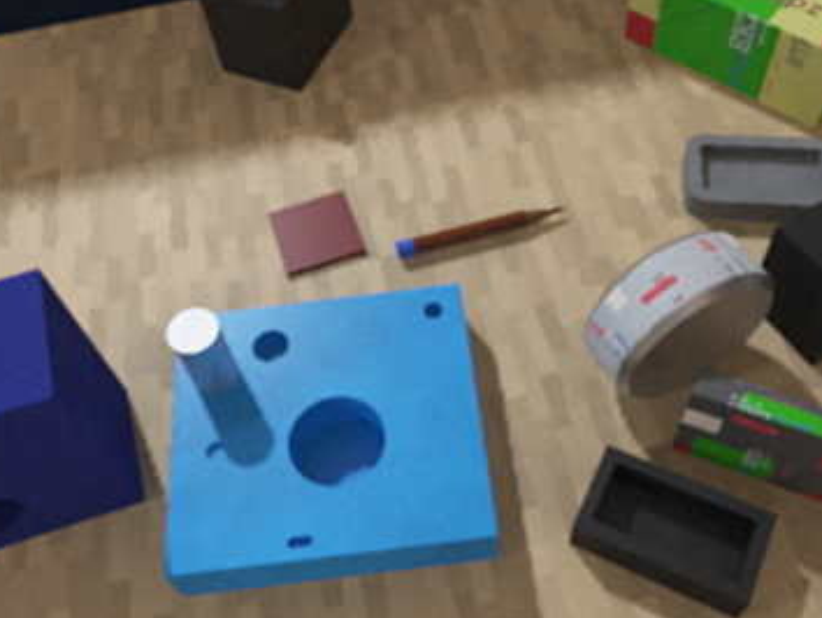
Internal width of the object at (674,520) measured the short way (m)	0.03
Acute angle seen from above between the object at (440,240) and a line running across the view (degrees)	14
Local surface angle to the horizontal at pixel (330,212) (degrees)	0
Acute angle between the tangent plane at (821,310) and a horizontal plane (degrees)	90
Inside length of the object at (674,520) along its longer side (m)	0.06
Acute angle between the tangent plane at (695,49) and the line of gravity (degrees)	0
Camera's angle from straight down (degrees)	33
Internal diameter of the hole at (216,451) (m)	0.01
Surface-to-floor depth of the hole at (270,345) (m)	0.01
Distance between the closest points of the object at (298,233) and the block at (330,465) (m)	0.04
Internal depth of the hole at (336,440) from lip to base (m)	0.03
